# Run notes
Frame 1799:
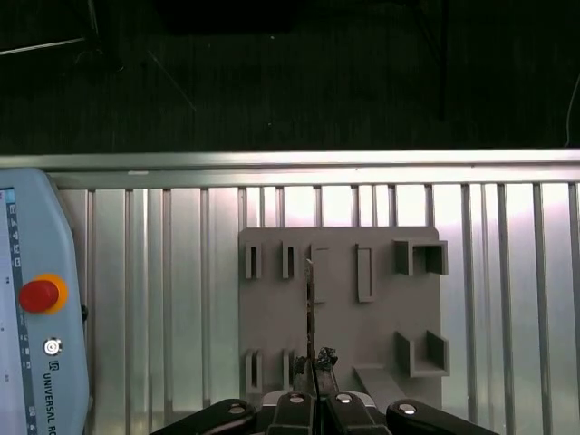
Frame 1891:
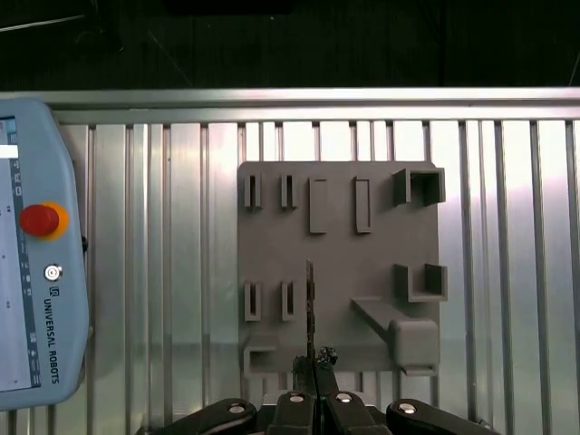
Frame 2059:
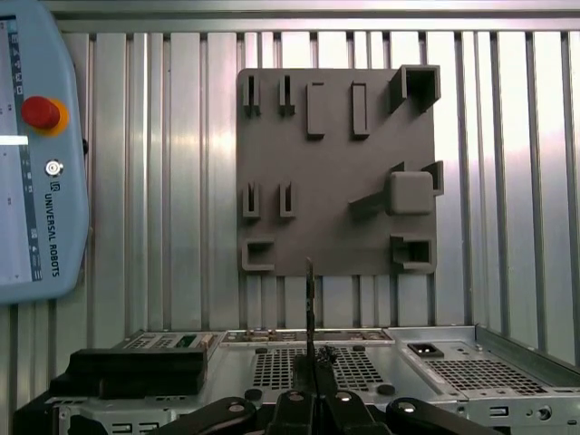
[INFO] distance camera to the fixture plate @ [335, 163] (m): 0.374
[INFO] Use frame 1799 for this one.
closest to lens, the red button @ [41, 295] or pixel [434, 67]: red button @ [41, 295]
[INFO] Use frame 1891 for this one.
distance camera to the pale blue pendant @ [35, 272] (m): 0.335
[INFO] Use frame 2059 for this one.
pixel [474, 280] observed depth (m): 0.378
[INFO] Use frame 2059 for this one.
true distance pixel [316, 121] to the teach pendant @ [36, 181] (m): 0.279
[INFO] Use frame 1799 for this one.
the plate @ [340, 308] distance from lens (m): 0.369
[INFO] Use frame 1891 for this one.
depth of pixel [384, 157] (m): 0.382
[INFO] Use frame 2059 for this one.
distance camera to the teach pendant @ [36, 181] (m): 0.340
